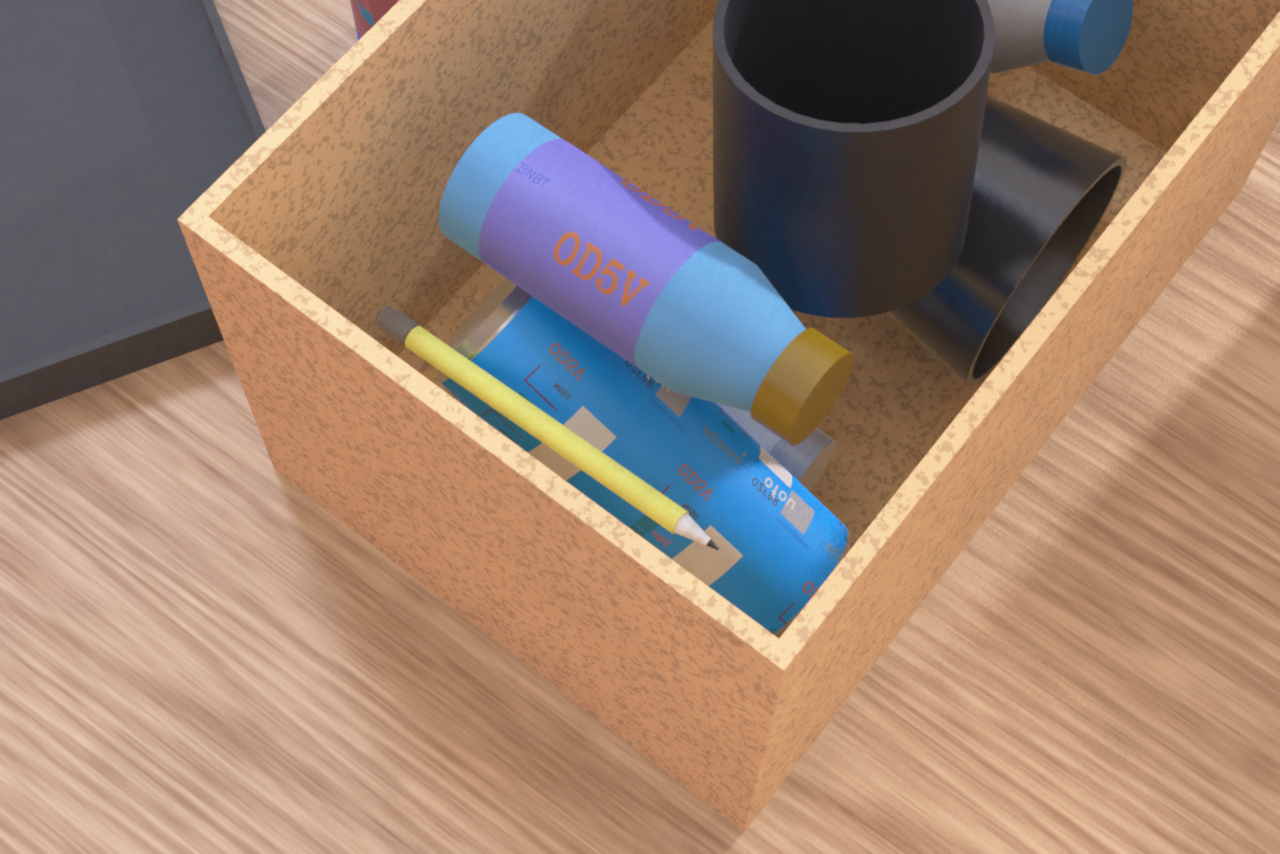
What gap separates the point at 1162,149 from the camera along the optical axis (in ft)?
2.472

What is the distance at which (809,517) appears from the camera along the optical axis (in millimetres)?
630

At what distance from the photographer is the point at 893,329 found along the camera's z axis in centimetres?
72.3

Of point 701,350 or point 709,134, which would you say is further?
point 709,134

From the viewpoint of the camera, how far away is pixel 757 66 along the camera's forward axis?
0.624 m

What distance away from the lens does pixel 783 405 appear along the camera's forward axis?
21.73 inches

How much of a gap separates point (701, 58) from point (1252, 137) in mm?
206

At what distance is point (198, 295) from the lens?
72.5 centimetres

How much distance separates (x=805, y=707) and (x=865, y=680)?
9.3 centimetres

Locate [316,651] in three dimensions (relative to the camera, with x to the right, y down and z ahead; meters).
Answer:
(-0.106, 0.073, 0.676)

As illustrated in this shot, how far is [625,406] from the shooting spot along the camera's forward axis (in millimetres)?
608

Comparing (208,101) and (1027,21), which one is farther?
(208,101)

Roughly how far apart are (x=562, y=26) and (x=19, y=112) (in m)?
0.222

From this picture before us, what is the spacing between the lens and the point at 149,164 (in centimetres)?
74.7

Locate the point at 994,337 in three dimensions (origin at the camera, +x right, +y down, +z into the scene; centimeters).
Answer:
(12.3, -3.1, 71.6)

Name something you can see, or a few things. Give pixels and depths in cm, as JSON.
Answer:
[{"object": "bottle", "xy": [639, 278], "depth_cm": 55.9}]

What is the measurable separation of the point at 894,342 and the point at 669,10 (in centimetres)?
14.3

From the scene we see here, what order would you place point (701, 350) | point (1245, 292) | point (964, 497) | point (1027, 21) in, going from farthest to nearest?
point (1245, 292)
point (1027, 21)
point (964, 497)
point (701, 350)
